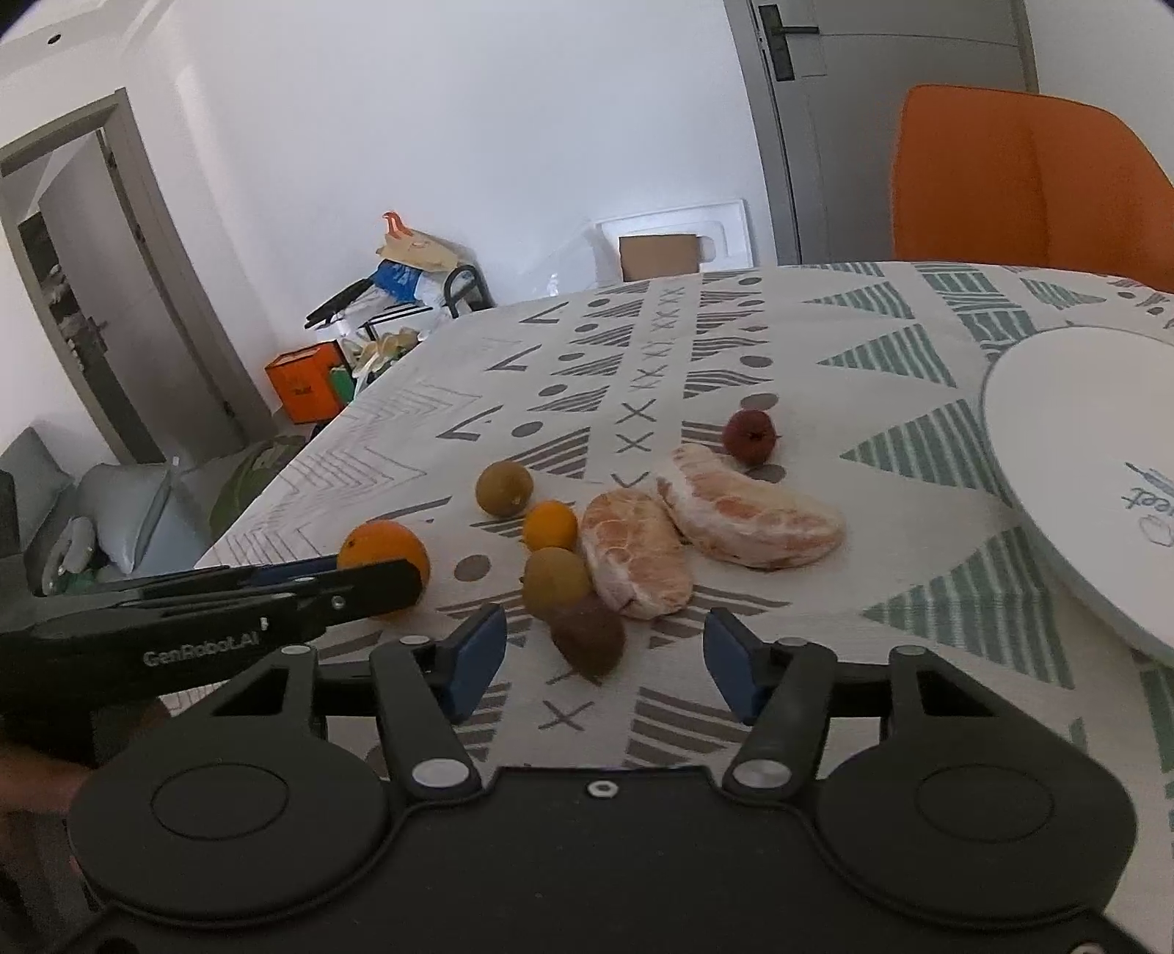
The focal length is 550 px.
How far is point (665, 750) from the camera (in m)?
0.152
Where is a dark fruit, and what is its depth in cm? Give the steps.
Position in the image: (748, 435)
Endpoints: (735, 459), (766, 413)
Apparent span = √((766 - 735)² + (459 - 413)²) = 55 px
True span ≈ 2.5 cm
Distance = focal length · true span / apparent span = 550 · 2.5 / 55 = 25.0 cm
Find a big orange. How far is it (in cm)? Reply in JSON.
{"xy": [376, 541], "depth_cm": 20.0}
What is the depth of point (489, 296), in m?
1.848
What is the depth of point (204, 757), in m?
0.049
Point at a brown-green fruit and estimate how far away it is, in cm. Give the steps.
Position in the image: (503, 485)
Endpoints: (490, 514), (516, 462)
Apparent span = √((516 - 490)² + (514 - 462)²) = 58 px
True span ≈ 2.7 cm
Distance = focal length · true span / apparent span = 550 · 2.7 / 58 = 25.6 cm
